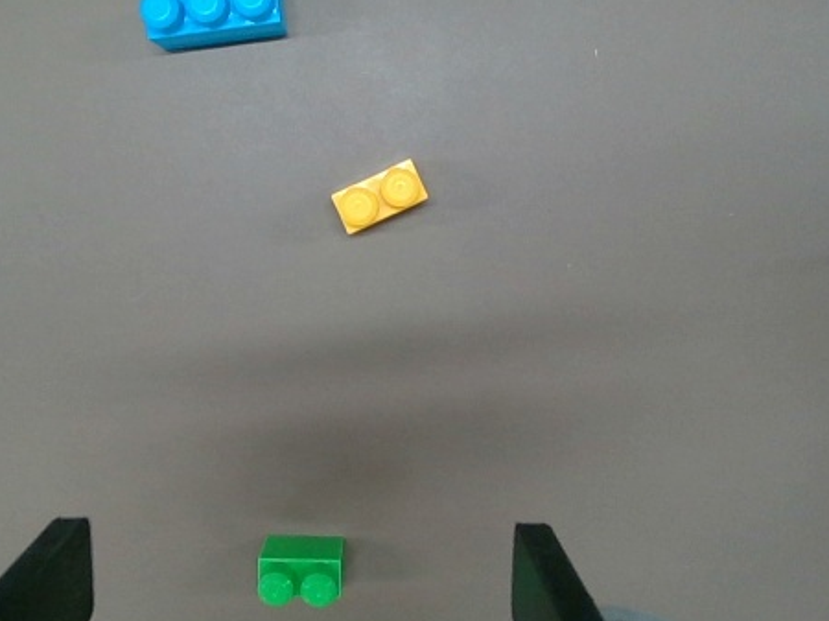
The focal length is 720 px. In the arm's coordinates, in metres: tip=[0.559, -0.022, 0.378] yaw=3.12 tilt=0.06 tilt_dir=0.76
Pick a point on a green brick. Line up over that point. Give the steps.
Green brick: pixel (295, 566)
Where the gripper would land: (361, 280)
Offset right in the image ≈ -0.051 m
Offset up in the image ≈ -0.207 m
Image right, in the arm's axes = (cos(yaw), sin(yaw)) = (cos(3.12), sin(3.12)) = (-1.000, 0.022)
Image up, in the arm's axes = (-sin(yaw), cos(yaw)) = (-0.022, -1.000)
Move = offset right · image right + offset up · image up = -0.051 · (-1.000, 0.022) + (-0.207) · (-0.022, -1.000) = (0.056, 0.206) m
Target = tip + move = (0.559, -0.022) + (0.056, 0.206) = (0.615, 0.184) m
Length of the move = √(0.056² + 0.206²) = 0.213 m
Lined up before the move (within 0.02 m)? 0.213 ≥ 0.02, so no
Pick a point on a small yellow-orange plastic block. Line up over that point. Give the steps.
Small yellow-orange plastic block: pixel (365, 203)
Where the gripper would land: (361, 280)
Offset right in the image ≈ 0.006 m
Offset up in the image ≈ 0.060 m
Image right, in the arm's axes = (cos(yaw), sin(yaw)) = (cos(3.12), sin(3.12)) = (-1.000, 0.022)
Image up, in the arm's axes = (-sin(yaw), cos(yaw)) = (-0.022, -1.000)
Move = offset right · image right + offset up · image up = 0.006 · (-1.000, 0.022) + 0.060 · (-0.022, -1.000) = (-0.007, -0.060) m
Target = tip + move = (0.559, -0.022) + (-0.007, -0.060) = (0.552, -0.082) m
Length of the move = √((-0.007)² + (-0.060)²) = 0.060 m
Lined up before the move (within 0.02 m)? 0.060 ≥ 0.02, so no
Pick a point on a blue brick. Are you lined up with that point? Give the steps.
Blue brick: pixel (209, 13)
Where the gripper would land: (361, 280)
Offset right in the image ≈ -0.098 m
Offset up in the image ≈ 0.190 m
Image right, in the arm's axes = (cos(yaw), sin(yaw)) = (cos(3.12), sin(3.12)) = (-1.000, 0.022)
Image up, in the arm's axes = (-sin(yaw), cos(yaw)) = (-0.022, -1.000)
Move = offset right · image right + offset up · image up = -0.098 · (-1.000, 0.022) + 0.190 · (-0.022, -1.000) = (0.094, -0.192) m
Target = tip + move = (0.559, -0.022) + (0.094, -0.192) = (0.653, -0.214) m
Length of the move = √(0.094² + (-0.192)²) = 0.214 m
Lined up (within 0.02 m)? 0.214 ≥ 0.02, so no
